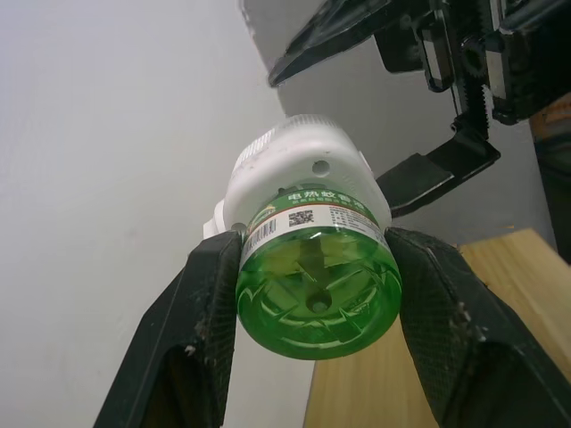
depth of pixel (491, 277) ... 42.4 cm.
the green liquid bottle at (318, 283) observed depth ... 8.2 cm.
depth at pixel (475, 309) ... 6.1 cm.
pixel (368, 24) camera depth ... 10.8 cm.
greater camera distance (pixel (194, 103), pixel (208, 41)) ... Pixel (208, 41).
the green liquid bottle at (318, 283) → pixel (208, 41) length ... 44.7 cm.
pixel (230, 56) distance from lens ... 50.1 cm.
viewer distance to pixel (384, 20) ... 11.2 cm.
